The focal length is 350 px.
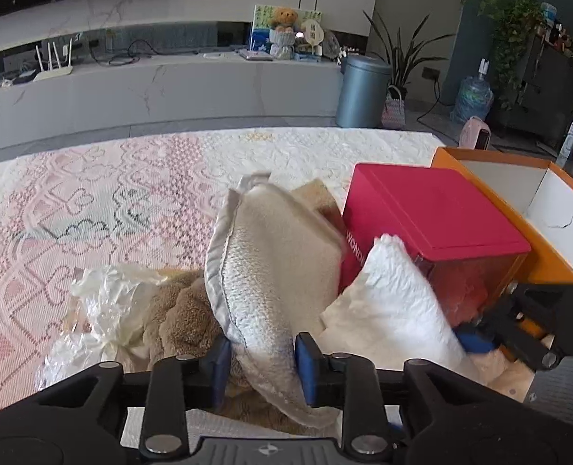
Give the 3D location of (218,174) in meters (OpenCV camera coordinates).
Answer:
(-0.089, -0.077, 0.456)

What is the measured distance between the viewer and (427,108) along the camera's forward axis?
2321mm

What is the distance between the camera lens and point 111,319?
0.607ft

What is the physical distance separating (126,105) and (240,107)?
569 mm

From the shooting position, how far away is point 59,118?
1.35 meters

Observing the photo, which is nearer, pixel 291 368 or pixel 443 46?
pixel 291 368

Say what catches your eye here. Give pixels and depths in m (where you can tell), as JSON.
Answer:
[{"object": "brown plush toy", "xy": [182, 315]}, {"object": "red box", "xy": [430, 217], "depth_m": 0.231}, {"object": "lace cloth", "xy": [77, 207]}]

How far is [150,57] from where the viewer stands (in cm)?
151.2

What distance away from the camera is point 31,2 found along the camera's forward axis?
105.2 cm

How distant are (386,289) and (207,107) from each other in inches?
64.18

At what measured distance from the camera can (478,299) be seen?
25.1 cm

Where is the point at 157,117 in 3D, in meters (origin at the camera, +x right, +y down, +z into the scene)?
(-0.615, -0.570, 1.563)

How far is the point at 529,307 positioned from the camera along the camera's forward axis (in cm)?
17.2

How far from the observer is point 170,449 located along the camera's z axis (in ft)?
0.18

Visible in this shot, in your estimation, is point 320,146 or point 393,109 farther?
point 393,109

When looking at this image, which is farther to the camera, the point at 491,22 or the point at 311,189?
the point at 491,22

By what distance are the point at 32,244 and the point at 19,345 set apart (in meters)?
0.14

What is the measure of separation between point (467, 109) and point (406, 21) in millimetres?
782
